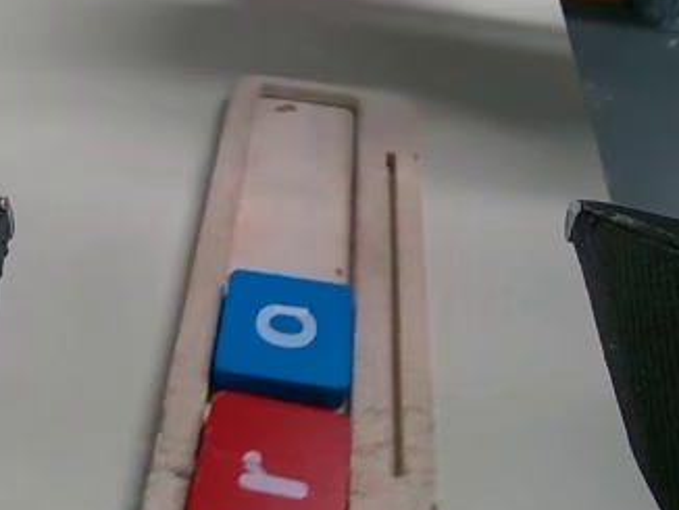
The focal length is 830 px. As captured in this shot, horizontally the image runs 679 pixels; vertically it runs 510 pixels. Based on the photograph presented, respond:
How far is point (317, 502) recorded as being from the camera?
0.567ft

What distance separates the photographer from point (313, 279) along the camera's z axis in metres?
0.211

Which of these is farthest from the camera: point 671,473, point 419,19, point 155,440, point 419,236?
point 419,19

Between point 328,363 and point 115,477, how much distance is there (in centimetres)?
5.4

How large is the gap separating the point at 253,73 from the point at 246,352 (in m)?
0.125

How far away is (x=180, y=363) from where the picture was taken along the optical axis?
0.639ft

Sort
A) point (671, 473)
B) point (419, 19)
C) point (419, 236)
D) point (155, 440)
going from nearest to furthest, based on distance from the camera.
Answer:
1. point (671, 473)
2. point (155, 440)
3. point (419, 236)
4. point (419, 19)

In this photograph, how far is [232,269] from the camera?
0.714 feet

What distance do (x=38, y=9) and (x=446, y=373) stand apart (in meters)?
0.199

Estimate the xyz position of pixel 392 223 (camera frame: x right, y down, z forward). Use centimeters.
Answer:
(1.5, -0.9, 24.1)

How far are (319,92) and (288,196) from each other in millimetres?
50

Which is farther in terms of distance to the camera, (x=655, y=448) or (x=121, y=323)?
(x=121, y=323)

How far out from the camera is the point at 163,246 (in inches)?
8.73

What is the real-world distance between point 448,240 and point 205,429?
0.318ft

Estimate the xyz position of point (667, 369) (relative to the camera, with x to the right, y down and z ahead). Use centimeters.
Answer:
(3.2, 1.1, 8.8)

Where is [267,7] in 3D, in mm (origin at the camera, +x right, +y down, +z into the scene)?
(-27, -97, 313)

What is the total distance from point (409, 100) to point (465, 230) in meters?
0.062

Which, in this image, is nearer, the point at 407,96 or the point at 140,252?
the point at 140,252

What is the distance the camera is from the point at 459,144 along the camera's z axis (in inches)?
10.85

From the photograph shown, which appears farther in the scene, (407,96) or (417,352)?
(407,96)

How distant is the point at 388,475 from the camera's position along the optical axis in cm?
18.6

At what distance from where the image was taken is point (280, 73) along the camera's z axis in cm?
28.6

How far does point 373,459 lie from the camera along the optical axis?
0.188 m
